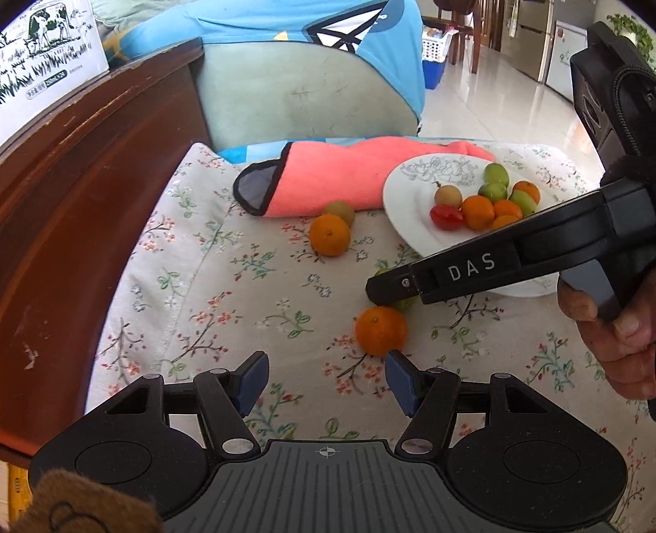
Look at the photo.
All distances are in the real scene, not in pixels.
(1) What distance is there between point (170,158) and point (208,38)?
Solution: 188 millimeters
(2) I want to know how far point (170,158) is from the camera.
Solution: 292 millimeters
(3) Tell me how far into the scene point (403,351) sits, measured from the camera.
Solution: 196 millimeters
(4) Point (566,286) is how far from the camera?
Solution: 113 millimeters
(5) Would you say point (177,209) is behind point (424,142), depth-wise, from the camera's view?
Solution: No
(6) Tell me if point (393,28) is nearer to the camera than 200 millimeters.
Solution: No
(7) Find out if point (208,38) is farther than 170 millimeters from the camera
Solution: Yes
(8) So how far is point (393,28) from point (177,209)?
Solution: 337 millimeters
